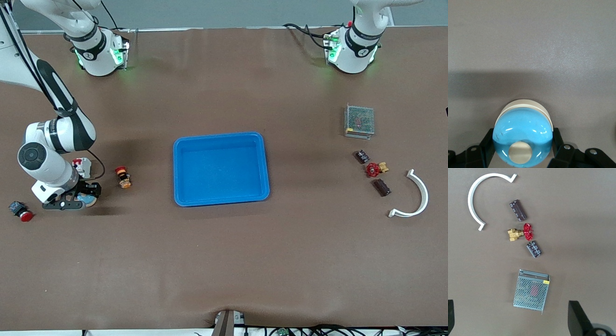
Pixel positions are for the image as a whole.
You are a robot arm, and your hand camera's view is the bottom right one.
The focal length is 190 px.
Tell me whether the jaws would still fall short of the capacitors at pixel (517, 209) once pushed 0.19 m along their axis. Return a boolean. true
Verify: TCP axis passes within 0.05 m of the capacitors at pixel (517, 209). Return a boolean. false
